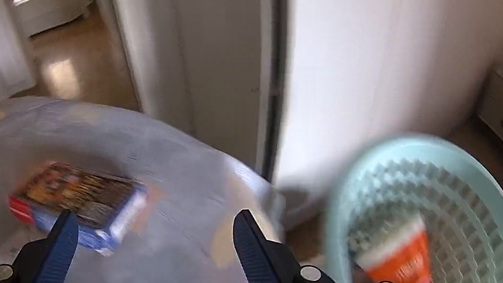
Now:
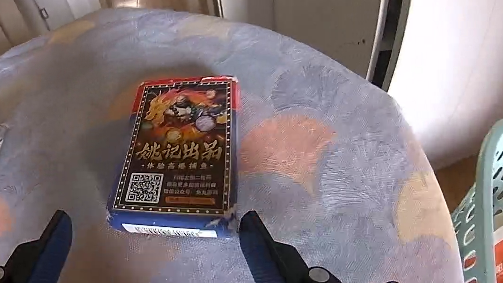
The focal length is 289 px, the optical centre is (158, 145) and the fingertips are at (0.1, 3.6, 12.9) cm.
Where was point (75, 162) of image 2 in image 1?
out of view
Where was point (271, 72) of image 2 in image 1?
[123, 150]
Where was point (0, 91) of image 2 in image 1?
out of view
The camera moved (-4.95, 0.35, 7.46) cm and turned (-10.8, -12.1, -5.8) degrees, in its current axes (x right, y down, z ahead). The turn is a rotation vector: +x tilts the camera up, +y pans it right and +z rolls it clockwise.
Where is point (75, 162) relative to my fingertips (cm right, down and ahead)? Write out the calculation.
In image 1: out of view, so can't triangulate
Depth ~ 17.5 cm
Right of the camera ~ -5.2 cm
Down from the camera ~ 1.0 cm
From the fingertips = (right, down, depth) - fingertips = (-5.2, 1.0, 17.5) - (0.1, 3.6, 12.9) = (-5.3, -2.6, 4.6) cm
Between the fingers? no
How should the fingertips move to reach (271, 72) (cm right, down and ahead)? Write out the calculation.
In image 1: (123, 150)
Lens distortion: too large to triangulate
Depth ~ 17.6 cm
Right of the camera ~ 7.4 cm
Down from the camera ~ -4.8 cm
From the fingertips = (right, down, depth) - fingertips = (7.4, -4.8, 17.6) - (0.1, 3.6, 12.9) = (7.3, -8.4, 4.7) cm
Between the fingers? no
